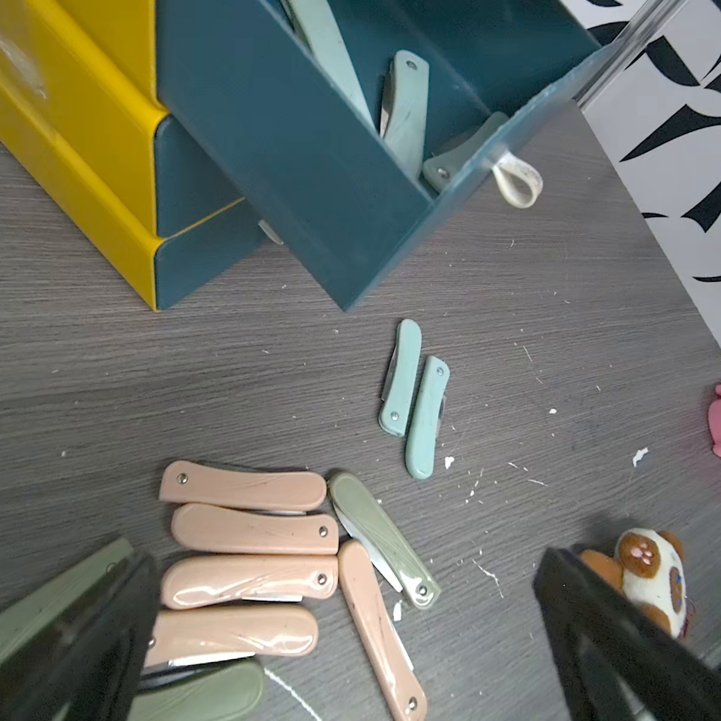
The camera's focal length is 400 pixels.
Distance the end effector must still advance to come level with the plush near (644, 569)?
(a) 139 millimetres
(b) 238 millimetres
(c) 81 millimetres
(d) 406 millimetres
a
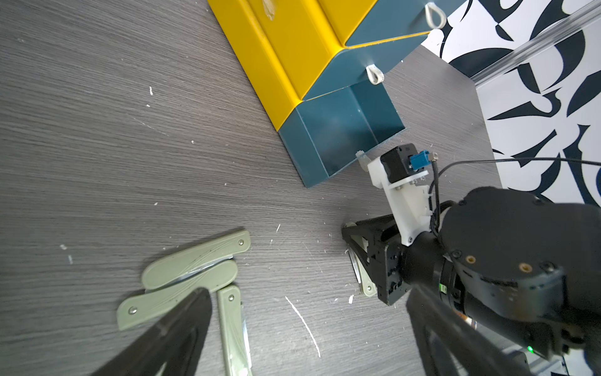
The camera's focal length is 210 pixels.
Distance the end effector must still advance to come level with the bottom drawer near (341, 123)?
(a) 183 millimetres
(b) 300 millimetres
b
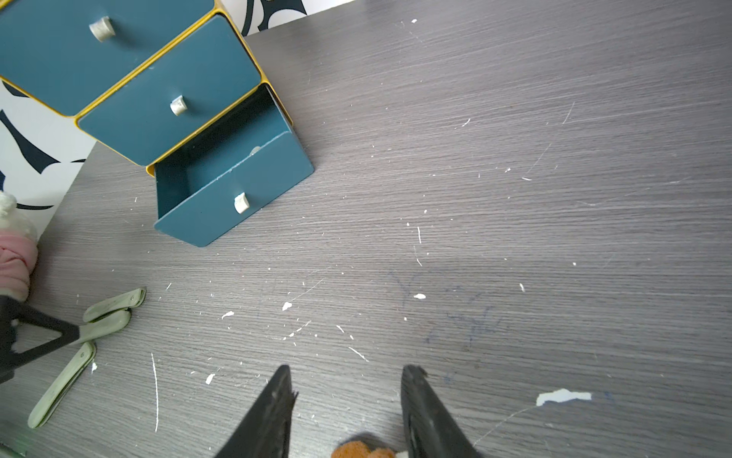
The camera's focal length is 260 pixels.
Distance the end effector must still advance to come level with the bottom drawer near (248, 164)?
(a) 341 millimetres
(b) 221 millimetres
b
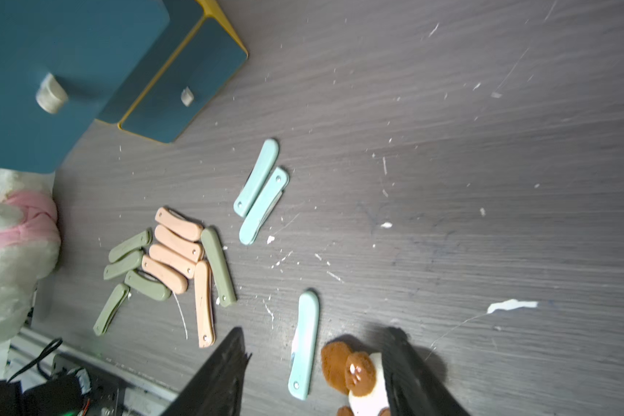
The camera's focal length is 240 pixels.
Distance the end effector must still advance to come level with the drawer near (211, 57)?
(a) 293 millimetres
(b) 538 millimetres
a
